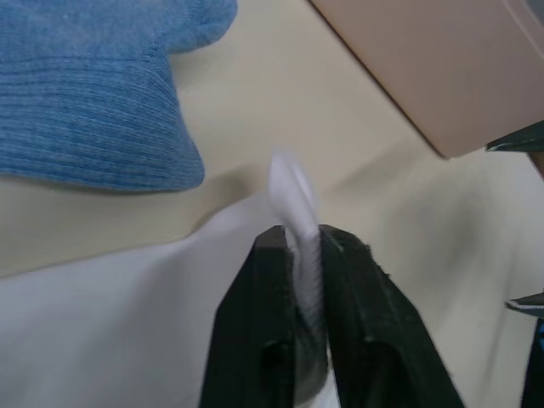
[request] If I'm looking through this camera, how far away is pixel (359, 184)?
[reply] 213 millimeters
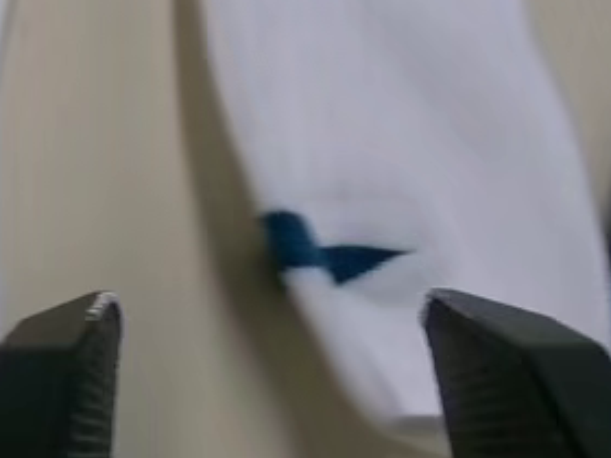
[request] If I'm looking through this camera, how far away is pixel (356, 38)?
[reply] 137 millimeters
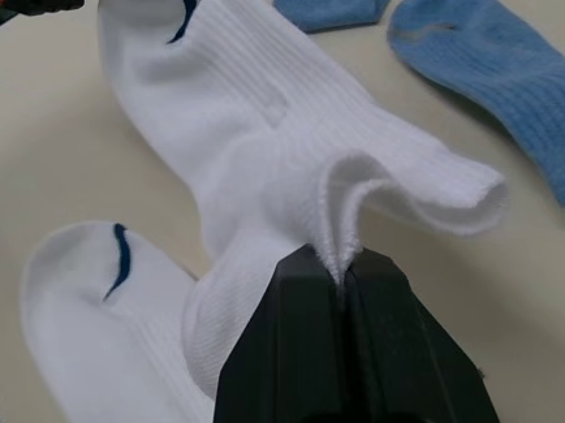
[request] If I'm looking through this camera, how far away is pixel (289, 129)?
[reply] 160 millimeters
